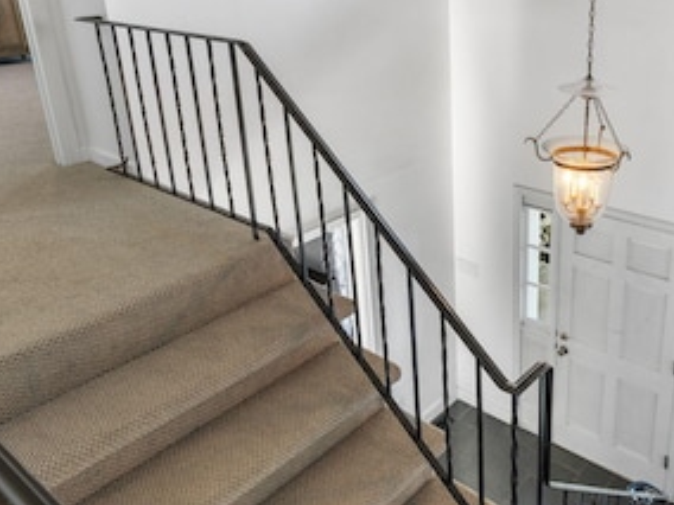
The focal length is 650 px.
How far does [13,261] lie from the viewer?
2921mm

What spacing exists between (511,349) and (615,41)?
108 inches

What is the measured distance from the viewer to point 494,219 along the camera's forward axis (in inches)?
201

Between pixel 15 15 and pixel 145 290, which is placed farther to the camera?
pixel 15 15

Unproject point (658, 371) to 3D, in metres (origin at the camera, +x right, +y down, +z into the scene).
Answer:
(2.36, 0.88, 4.47)

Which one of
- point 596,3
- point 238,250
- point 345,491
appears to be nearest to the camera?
point 345,491

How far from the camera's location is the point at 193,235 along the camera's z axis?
3.04 m

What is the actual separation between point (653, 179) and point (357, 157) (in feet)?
6.71

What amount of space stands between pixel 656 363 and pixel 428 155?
2335 mm

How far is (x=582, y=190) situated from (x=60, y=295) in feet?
6.92

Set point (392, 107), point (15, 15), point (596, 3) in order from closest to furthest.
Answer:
point (596, 3), point (392, 107), point (15, 15)

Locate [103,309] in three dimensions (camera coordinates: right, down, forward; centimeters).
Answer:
(-77, 18, 255)

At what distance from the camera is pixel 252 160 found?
399cm

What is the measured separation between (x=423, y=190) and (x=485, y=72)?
1.05 metres

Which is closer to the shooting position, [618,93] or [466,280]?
[618,93]

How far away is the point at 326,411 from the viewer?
8.49ft

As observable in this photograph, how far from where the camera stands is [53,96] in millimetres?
3792

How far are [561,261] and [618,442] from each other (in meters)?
1.53

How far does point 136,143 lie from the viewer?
366 centimetres

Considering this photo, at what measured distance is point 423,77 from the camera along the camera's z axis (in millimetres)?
4749

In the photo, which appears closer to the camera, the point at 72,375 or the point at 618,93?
the point at 72,375

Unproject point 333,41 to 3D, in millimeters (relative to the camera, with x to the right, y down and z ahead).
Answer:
(-2, -1372, 4173)

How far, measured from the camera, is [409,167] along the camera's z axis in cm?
489
